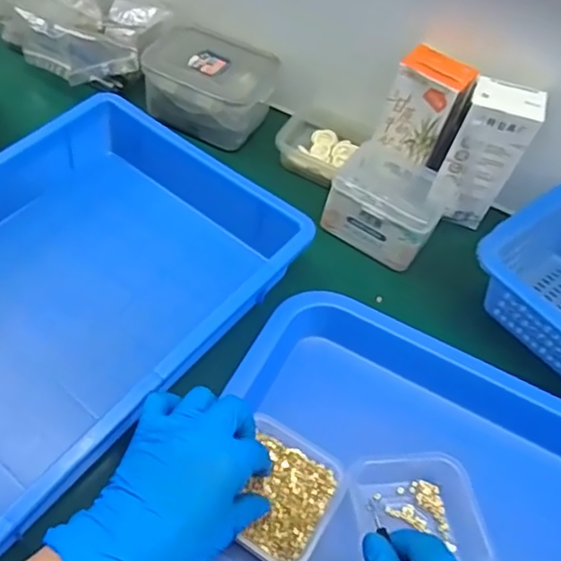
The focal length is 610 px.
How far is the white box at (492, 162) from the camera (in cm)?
52.2
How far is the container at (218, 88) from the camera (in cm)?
61.9
